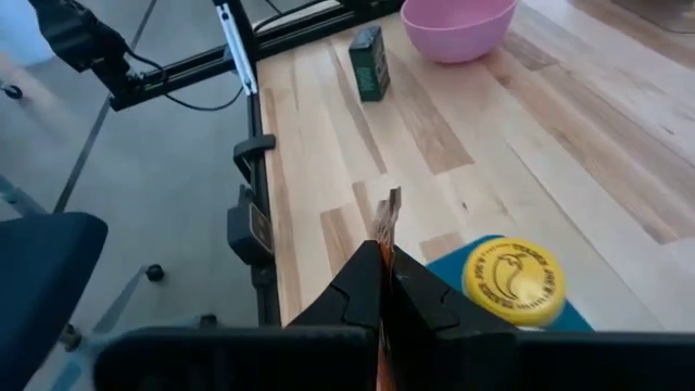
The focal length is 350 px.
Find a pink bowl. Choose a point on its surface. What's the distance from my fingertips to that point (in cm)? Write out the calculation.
Where the fingertips would meet: at (382, 257), depth ≈ 10.9 cm
Pink bowl: at (462, 38), depth ≈ 43.5 cm
Forward = object depth − fingertip depth = 43.5 − 10.9 = 32.6 cm
Right of the fingertips ≈ 13.1 cm
Down from the fingertips ≈ -21.6 cm
Total distance = √(forward² + right² + down²) = √(32.6² + 13.1² + (-21.6)²) = 41.2 cm
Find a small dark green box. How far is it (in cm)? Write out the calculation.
Location: (367, 52)
Opposite edges: (363, 28), (376, 100)
Size in the image = √((376 − 363)² + (100 − 28)²) = 73 px
Real size ≈ 9.1 cm
Distance = focal length × real size ÷ size in the image = 350 × 9.1 ÷ 73 = 43.6 cm
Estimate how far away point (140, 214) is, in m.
1.763
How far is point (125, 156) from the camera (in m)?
2.146
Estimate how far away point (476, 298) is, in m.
0.181
